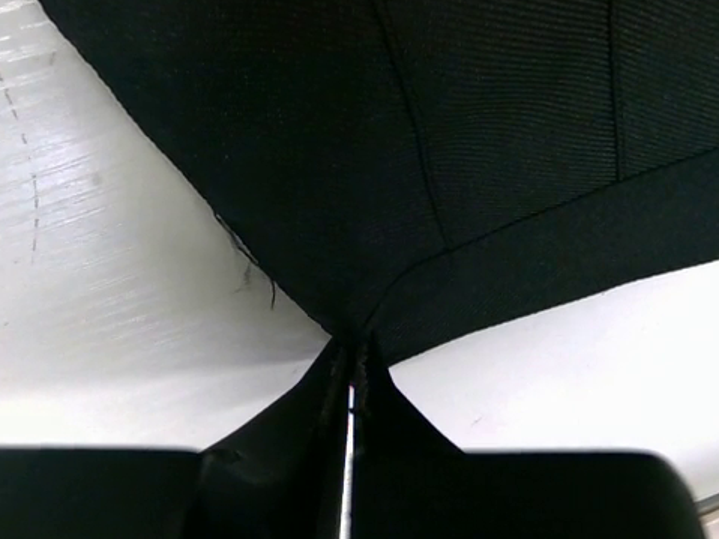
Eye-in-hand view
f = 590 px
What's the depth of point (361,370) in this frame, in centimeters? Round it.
Depth: 12 cm.
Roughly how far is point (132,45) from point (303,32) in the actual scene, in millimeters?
Roughly 26 mm.
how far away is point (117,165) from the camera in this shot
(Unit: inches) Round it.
4 in from the camera.
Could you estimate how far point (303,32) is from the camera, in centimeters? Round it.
Maybe 9 cm.
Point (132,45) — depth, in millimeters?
It's 88 mm away.
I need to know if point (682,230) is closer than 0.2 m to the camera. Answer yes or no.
Yes.
